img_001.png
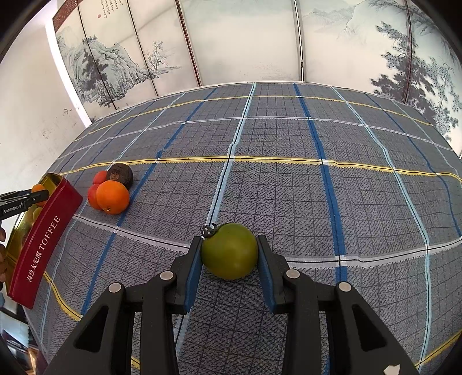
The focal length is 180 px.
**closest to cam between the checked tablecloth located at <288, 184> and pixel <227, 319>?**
Pixel <227, 319>.

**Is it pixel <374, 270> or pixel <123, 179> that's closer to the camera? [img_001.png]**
Pixel <374, 270>.

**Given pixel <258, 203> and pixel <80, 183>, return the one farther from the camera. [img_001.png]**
Pixel <80, 183>.

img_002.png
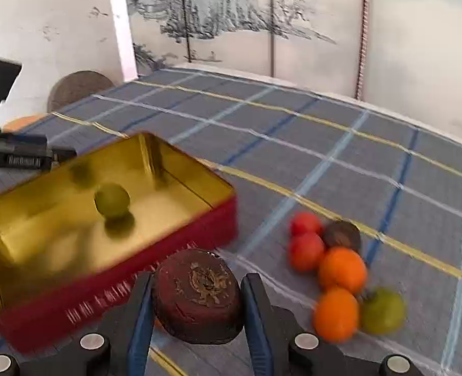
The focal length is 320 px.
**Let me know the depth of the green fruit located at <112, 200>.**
29.9 centimeters.

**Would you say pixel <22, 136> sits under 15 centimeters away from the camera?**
No.

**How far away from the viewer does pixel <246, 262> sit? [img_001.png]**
9.7 centimeters.

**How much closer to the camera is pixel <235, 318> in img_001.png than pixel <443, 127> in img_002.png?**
66.4 centimeters.

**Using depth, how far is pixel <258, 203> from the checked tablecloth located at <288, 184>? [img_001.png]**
3.6 centimeters.

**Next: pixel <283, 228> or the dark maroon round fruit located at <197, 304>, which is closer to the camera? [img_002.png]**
The dark maroon round fruit located at <197, 304>.

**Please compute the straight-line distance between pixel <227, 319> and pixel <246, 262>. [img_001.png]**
4.3 centimeters.

